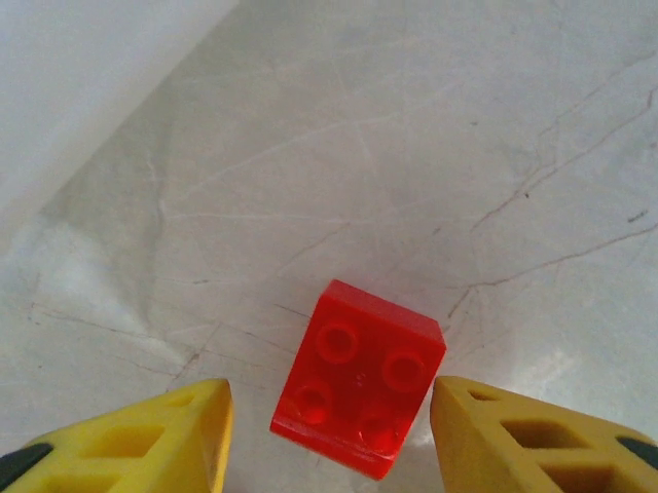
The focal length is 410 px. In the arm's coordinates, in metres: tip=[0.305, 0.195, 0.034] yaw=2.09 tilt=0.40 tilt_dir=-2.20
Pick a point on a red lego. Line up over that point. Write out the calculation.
Red lego: pixel (371, 353)
Spot straight below the gripper: (330, 399)
Offset right in the image: about 0.010 m
Offset up in the image: about 0.012 m
Image right, in the arm's axes = (cos(yaw), sin(yaw)) = (cos(2.09), sin(2.09)) = (-0.496, 0.868)
Image up, in the arm's axes = (-sin(yaw), cos(yaw)) = (-0.868, -0.496)
Move = offset right * image right + offset up * image up = 0.010 * (-0.496, 0.868) + 0.012 * (-0.868, -0.496) = (-0.015, 0.003) m
Goal = tip + move = (0.305, 0.195) + (-0.015, 0.003) = (0.290, 0.198) m
Length of the move = sqrt((-0.015)^2 + 0.003^2) = 0.015 m
Lined up already (within 0.02 m)? 0.015 < 0.02, so yes
